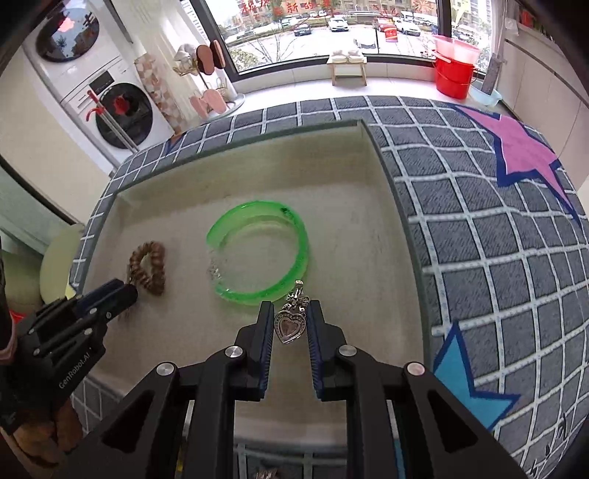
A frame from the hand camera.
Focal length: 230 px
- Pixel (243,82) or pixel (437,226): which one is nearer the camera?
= pixel (437,226)
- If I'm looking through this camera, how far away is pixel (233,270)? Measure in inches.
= 6.2
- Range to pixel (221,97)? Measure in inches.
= 51.7
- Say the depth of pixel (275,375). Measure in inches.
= 4.7
